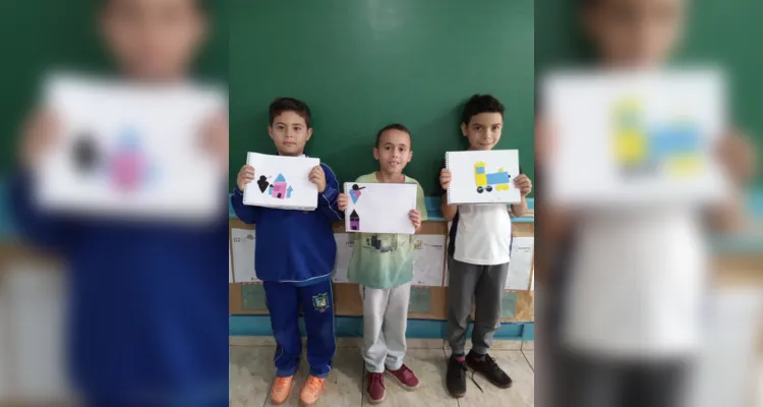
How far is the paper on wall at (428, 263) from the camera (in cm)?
171.5
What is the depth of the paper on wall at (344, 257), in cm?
170.4
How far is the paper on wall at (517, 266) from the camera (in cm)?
168.9
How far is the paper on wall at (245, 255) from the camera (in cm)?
168.6
